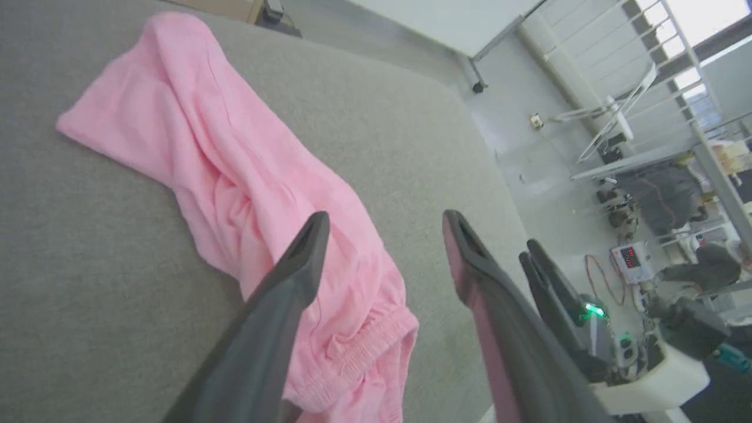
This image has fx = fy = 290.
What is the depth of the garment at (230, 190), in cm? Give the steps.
Real size ≈ 30.5 cm
Opposite edges: (121, 56), (402, 400)
Size in the image = √((402 − 121)² + (400 − 56)²) = 444 px
Depth = focal length × real size / size in the image = 290 × 30.5 / 444 = 19.9 cm
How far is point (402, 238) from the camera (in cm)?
30.0
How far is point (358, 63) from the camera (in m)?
0.389
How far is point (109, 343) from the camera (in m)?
0.138
